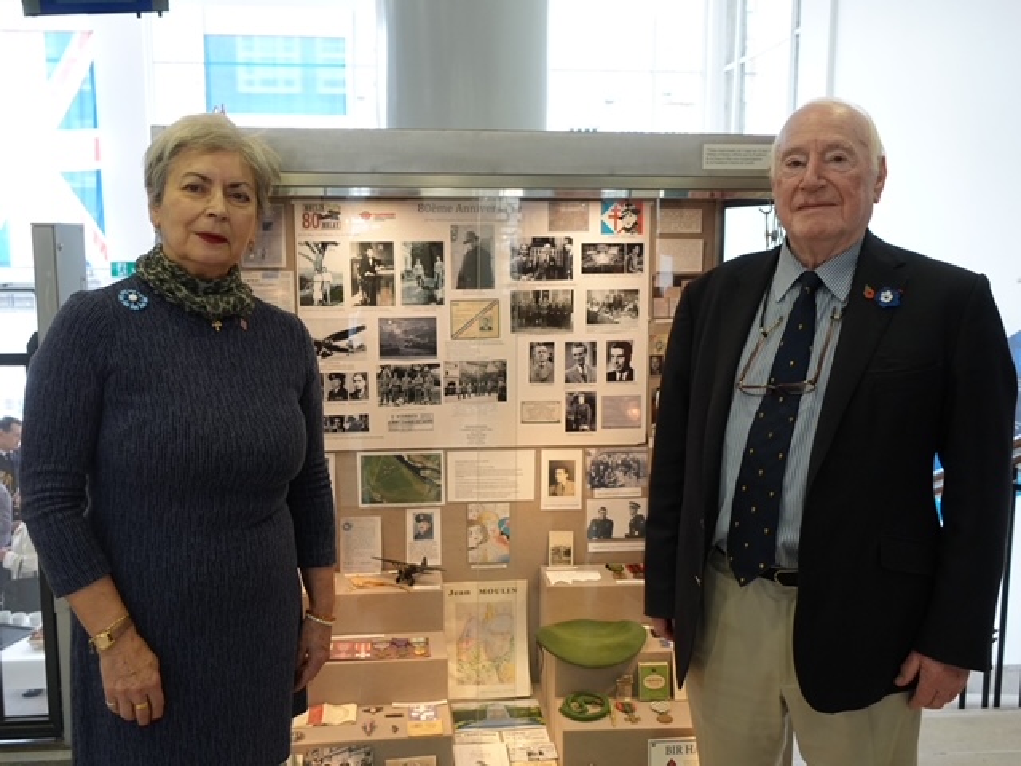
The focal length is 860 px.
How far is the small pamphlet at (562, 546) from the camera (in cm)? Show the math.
Edges: (560, 530), (560, 566)
Actual size: about 10.5 cm
Size in the image = 566 - 530 = 36 px
Distance = focal length * actual size / size in the image = 860 * 10.5 / 36 = 250.8 cm
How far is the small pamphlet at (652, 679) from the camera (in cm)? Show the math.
Edges: (653, 661), (653, 701)
Actual size: about 11.1 cm
Size in the image = 701 - 661 = 40 px
Distance = focal length * actual size / size in the image = 860 * 11.1 / 40 = 238.7 cm
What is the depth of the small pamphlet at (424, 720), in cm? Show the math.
Edges: (407, 720), (444, 720)
Actual size: about 9.7 cm
Size in the image = 444 - 407 = 37 px
Distance = focal length * actual size / size in the image = 860 * 9.7 / 37 = 225.5 cm
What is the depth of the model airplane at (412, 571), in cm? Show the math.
Edges: (372, 558), (443, 570)
Actual size: about 20.7 cm
Size in the image = sqrt((443 - 372)^2 + (570 - 558)^2) = 72 px
Distance = focal length * actual size / size in the image = 860 * 20.7 / 72 = 247.2 cm
